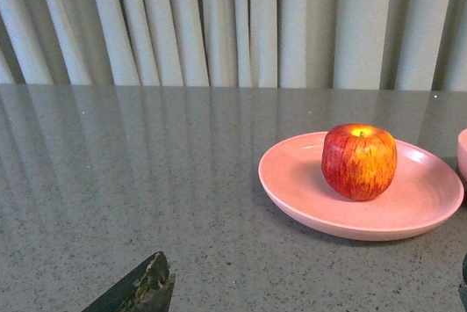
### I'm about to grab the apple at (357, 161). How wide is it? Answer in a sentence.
I'd say 0.066 meters.

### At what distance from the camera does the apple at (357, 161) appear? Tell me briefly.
Maybe 0.293 meters.

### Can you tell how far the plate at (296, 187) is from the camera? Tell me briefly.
Looks like 0.351 meters.

